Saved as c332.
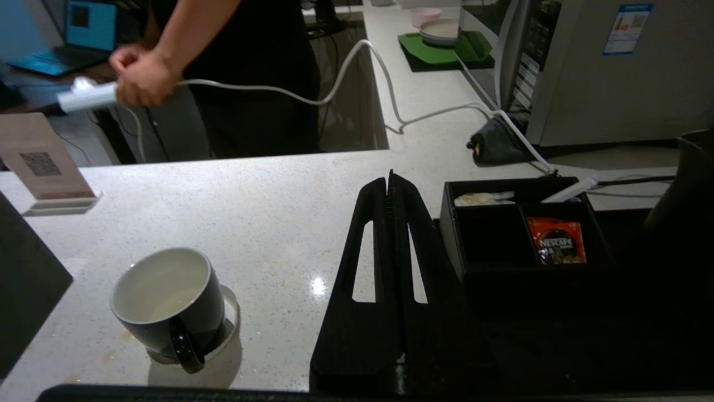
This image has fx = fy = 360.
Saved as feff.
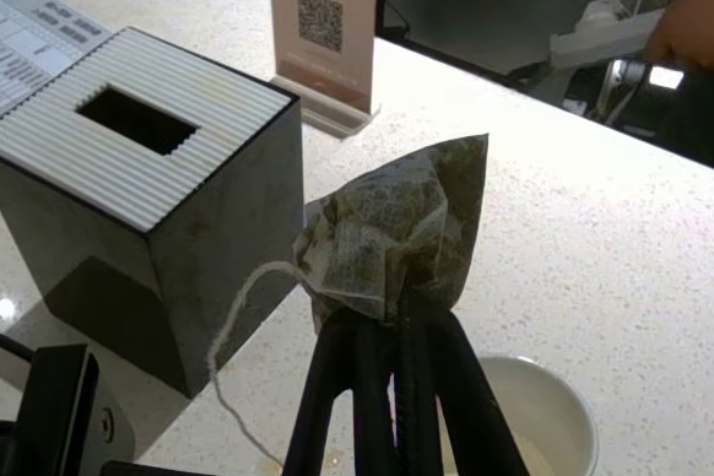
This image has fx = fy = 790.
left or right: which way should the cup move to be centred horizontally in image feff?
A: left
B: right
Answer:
A
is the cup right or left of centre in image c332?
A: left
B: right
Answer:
A
